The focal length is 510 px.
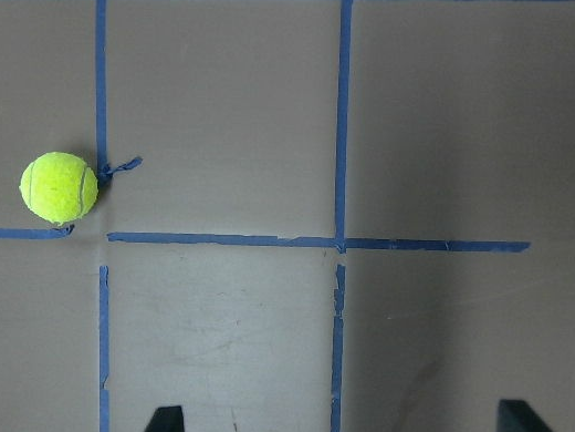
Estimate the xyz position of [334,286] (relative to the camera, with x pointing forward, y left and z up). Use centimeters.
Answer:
(51.1, -4.7, -7.1)

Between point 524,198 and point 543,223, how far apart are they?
0.030 meters

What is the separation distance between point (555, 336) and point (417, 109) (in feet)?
0.864

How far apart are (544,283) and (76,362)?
0.482m

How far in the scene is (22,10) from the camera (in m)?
0.516

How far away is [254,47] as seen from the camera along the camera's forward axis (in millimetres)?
503

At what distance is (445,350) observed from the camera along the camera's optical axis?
0.507 m

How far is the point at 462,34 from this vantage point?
489 millimetres

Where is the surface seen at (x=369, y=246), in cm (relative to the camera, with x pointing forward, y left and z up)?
(50.6, -8.2, -3.0)

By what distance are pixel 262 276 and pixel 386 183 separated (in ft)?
0.506

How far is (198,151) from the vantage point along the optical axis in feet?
1.681

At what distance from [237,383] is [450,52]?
1.281 ft

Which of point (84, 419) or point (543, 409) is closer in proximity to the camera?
point (543, 409)

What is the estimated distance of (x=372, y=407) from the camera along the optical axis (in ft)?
1.690

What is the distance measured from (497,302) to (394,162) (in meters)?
0.173

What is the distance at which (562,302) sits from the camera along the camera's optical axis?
0.497 metres

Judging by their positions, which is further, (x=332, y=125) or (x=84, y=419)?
(x=84, y=419)

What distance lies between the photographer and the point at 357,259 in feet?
1.666

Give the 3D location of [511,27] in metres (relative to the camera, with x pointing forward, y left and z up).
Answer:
(0.485, -0.213, 0.179)

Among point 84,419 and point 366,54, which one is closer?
point 366,54

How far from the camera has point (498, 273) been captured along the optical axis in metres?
0.499
